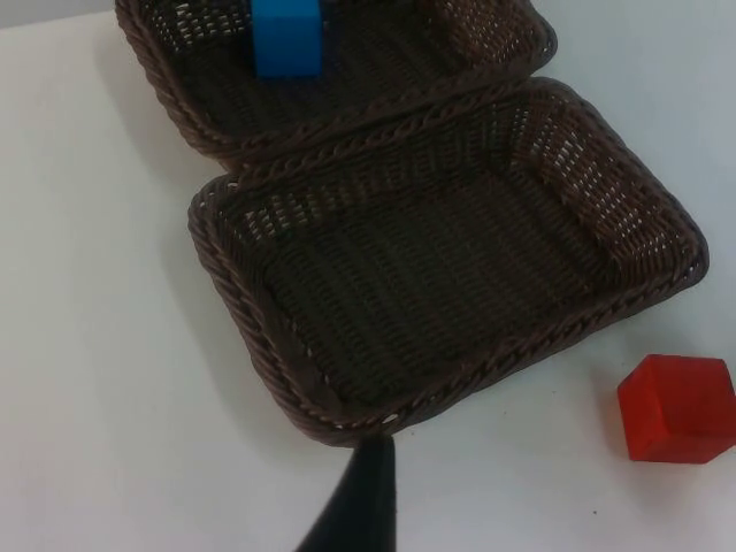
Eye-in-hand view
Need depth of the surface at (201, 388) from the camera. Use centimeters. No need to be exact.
43
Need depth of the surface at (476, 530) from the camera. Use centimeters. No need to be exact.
40
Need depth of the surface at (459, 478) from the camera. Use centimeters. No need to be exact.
42
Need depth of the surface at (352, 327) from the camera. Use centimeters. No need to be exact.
45
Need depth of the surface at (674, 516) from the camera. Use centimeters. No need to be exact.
42
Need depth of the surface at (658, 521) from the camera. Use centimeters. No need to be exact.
42
